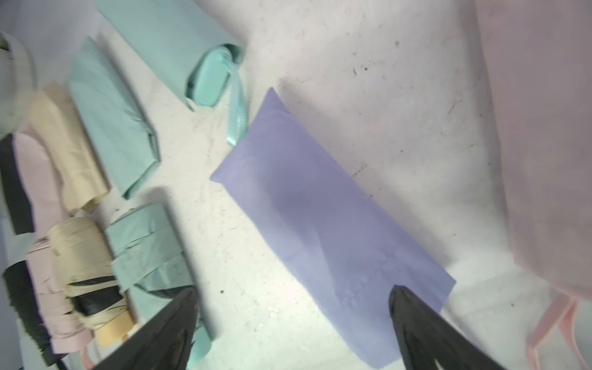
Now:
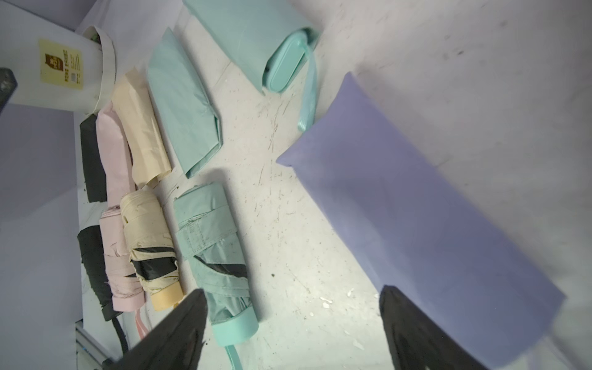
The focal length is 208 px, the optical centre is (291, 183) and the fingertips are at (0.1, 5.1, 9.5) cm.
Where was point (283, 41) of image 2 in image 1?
[202, 58]
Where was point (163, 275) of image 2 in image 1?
[107, 307]
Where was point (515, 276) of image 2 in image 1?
[418, 268]
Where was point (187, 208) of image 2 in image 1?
[123, 234]
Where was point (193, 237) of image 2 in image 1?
[131, 265]
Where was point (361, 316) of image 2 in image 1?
[305, 321]
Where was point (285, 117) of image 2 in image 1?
[220, 132]
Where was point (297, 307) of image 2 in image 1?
[247, 320]
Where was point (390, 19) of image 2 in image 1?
[306, 35]
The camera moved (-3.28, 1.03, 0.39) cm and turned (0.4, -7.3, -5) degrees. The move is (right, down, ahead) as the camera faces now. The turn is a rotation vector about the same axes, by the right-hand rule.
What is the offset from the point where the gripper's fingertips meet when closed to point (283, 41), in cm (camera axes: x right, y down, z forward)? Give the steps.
Match in image 1: (202, 58)
Lens distortion: small
Corrected for the turn = (202, 58) rotated by (-0.4, 7.3, 5) degrees = (243, 59)
Shift in x = 243 - 283 = -40 px
Pixels from centre = 243 - 291 = -48 px
Depth = (focal length * move right - pixels from centre * move ahead) / shift = (208 * (-3.28) - (-48) * 0.39) / (-40) = (-682.24 - (-18.72)) / (-40) = -663.52 / (-40) = 16.6 cm
Right of the camera ≈ -0.7 cm
Down from the camera ≈ -10.5 cm
From the fingertips = (right, down, depth) - fingertips = (-0.7, -10.5, 16.6) - (0.1, 5.1, 9.5) = (-0.8, -15.6, 7.1) cm
If I closed now, would that point be between the fingertips? no
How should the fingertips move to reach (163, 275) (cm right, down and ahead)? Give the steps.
Match in image 1: (107, 307)
Lens distortion: small
Corrected for the turn = (107, 307) rotated by (-0.4, 7.3, 5) degrees = (140, 283)
Shift in x = 140 - 163 = -23 px
Pixels from centre = 140 - 291 = -151 px
Depth = (focal length * move right - pixels from centre * move ahead) / shift = (208 * (-3.28) - (-151) * 0.39) / (-23) = (-682.24 - (-58.89)) / (-23) = -623.35 / (-23) = 27.1 cm
Right of the camera ≈ -16.7 cm
Down from the camera ≈ 11.3 cm
From the fingertips = (right, down, depth) - fingertips = (-16.7, 11.3, 27.1) - (0.1, 5.1, 9.5) = (-16.8, 6.2, 17.6) cm
If I closed now, would that point be between the fingertips? no
